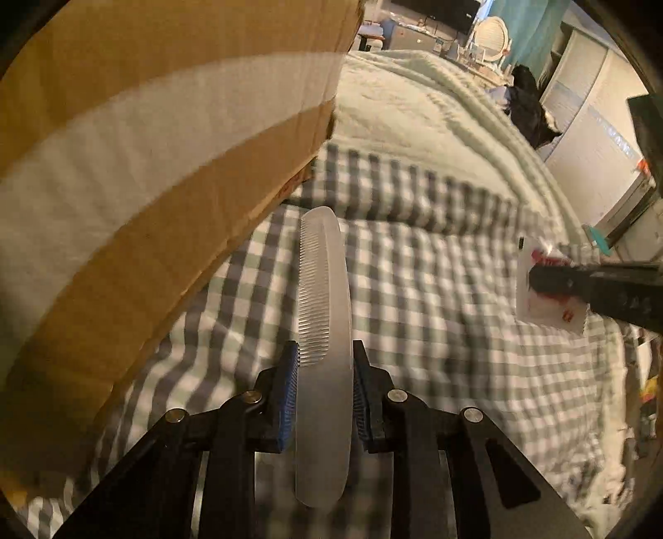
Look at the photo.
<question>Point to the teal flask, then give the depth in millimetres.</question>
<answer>Not visible</answer>
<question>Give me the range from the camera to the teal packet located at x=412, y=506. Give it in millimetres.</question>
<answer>Not in the image</answer>
<question>distance from camera to the spot at x=248, y=239? Give it in millimetres.</question>
<answer>163</answer>
<question>Camera-to-checked cloth located at x=435, y=332 range? Give it in millimetres.</question>
<answer>167</answer>
